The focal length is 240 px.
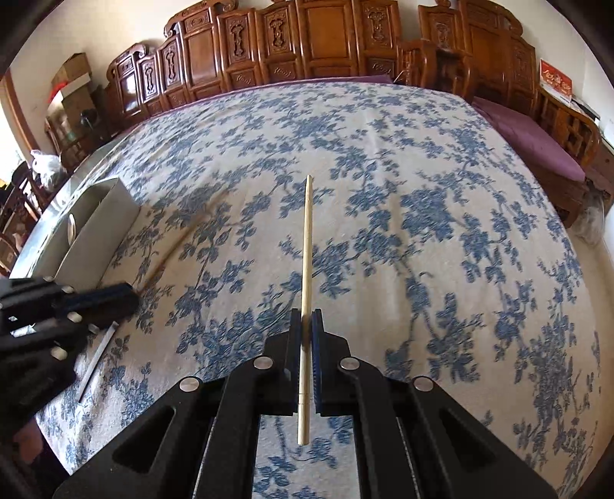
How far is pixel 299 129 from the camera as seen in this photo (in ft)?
0.971

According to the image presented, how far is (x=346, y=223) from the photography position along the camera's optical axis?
0.598ft

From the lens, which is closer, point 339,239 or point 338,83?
point 339,239

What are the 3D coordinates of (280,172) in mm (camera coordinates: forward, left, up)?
(235, 26, 91)

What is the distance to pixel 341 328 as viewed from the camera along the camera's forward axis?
0.136 meters

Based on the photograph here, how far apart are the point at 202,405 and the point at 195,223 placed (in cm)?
18.4

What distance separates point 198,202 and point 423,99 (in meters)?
0.461

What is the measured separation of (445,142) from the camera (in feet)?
0.807

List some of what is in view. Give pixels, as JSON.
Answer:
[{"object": "pale bamboo chopstick", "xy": [307, 238]}]

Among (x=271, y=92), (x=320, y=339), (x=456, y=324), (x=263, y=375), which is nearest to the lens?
(x=263, y=375)

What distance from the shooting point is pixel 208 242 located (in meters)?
0.192

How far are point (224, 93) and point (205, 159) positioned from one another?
3.397ft

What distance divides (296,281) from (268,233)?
2.00 inches

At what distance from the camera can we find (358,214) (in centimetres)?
18.7

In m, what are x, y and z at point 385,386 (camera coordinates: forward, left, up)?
(0.066, -0.026, -0.042)

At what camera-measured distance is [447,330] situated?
123 millimetres

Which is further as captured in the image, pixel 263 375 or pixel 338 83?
pixel 338 83

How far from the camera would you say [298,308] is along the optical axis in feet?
0.482
